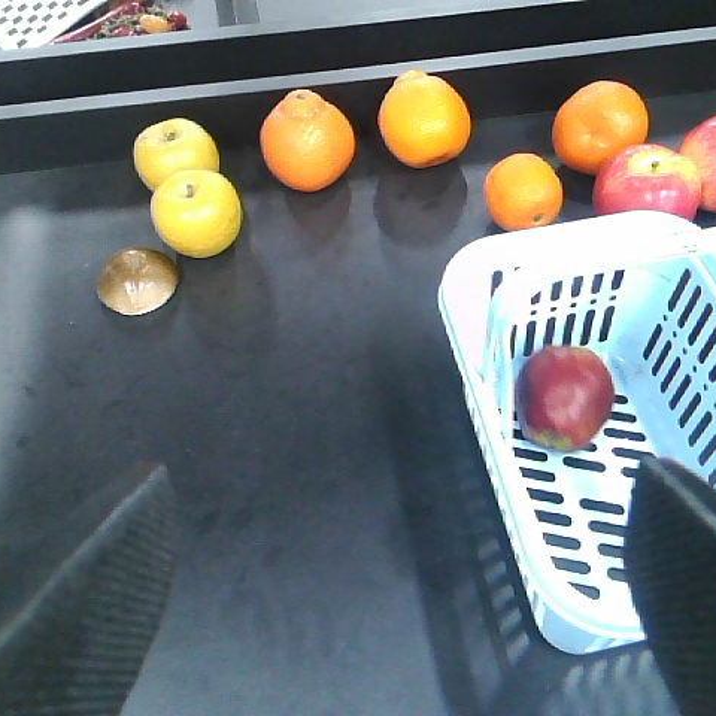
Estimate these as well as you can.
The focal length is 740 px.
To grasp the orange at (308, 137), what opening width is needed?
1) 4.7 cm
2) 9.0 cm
2)

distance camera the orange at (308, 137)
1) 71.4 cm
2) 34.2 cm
1)

